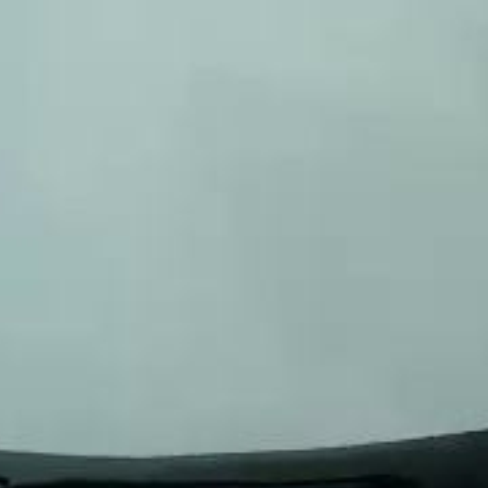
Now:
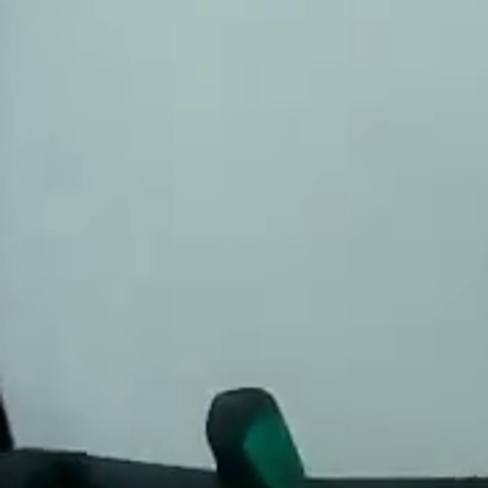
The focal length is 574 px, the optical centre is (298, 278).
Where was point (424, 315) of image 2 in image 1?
[267, 287]
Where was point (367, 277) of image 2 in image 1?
[213, 250]
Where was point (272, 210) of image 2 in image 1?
[128, 184]
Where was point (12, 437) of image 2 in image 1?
out of view
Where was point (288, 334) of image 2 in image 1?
[132, 308]
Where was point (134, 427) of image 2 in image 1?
out of view
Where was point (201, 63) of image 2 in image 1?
[81, 48]
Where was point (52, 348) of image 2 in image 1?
out of view
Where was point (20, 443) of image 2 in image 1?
out of view
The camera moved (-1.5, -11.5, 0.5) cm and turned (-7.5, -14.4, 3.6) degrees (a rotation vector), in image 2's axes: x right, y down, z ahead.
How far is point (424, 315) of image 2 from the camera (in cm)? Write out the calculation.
Match in image 1: (267, 287)
Lens distortion: small
With the camera's turn undone = (267, 287) rotated by (7.5, 14.4, -3.6) degrees = (411, 208)
Parallax in y = 208 - 315 = -107 px
Pixels from centre = 208 - 278 = -70 px
Depth = (focal length · move down - pixels from centre · move ahead) / parallax = (574 · (-11.5) - (-70) · 0.5) / (-107) = (-6601 - (-35)) / (-107) = -6566 / (-107) = 61.4 cm
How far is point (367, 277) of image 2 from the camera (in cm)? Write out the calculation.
Match in image 1: (213, 250)
Lens distortion: small
With the camera's turn undone = (213, 250) rotated by (7.5, 14.4, -3.6) degrees = (354, 175)
Parallax in y = 175 - 277 = -102 px
Pixels from centre = 175 - 278 = -103 px
Depth = (focal length · move down - pixels from centre · move ahead) / parallax = (574 · (-11.5) - (-103) · 0.5) / (-102) = (-6601 - (-51.5)) / (-102) = -6549.5 / (-102) = 64.2 cm
